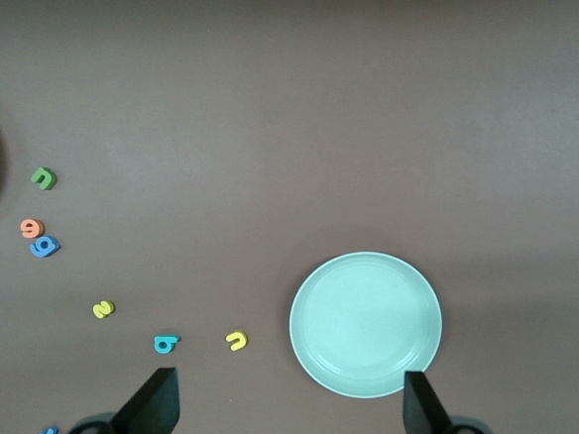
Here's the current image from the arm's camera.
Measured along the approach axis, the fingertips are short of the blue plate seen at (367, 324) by 34.6 cm.
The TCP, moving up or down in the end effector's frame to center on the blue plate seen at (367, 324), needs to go 9.6 cm down.
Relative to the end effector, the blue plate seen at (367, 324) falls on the right.
